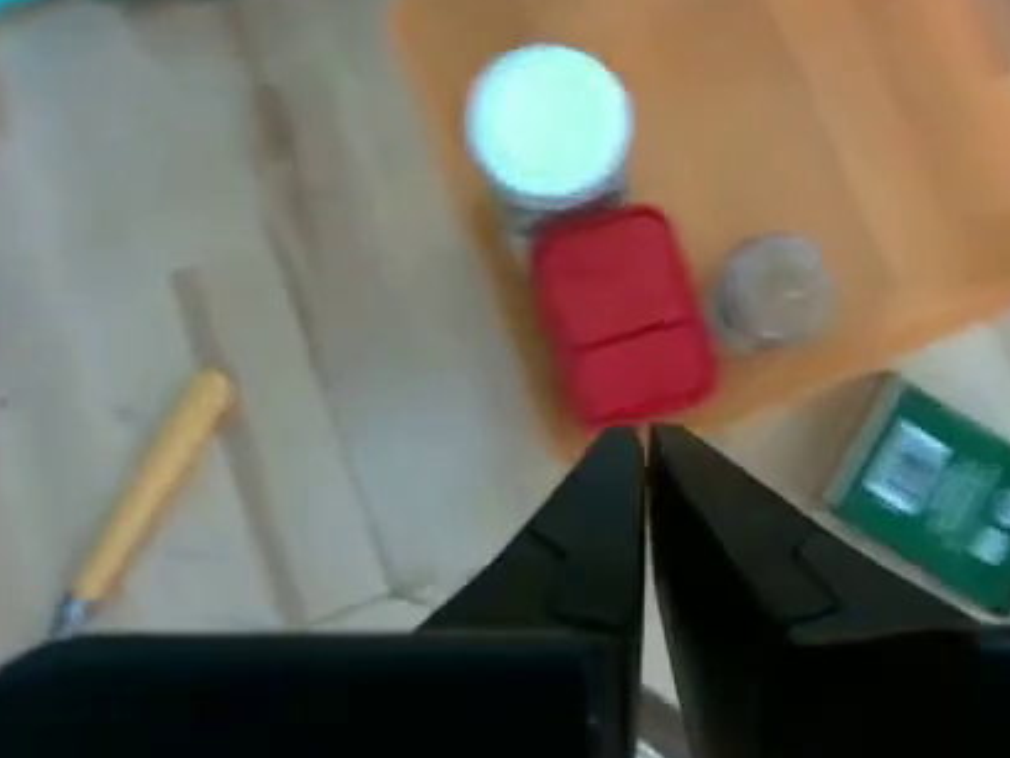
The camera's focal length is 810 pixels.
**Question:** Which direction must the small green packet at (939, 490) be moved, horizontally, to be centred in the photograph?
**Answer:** left

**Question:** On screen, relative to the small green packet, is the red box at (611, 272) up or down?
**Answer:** up

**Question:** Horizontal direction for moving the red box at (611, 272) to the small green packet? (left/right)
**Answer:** right

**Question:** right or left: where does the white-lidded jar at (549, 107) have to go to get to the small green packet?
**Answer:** right

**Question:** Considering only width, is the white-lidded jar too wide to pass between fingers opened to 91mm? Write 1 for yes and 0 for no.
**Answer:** 0

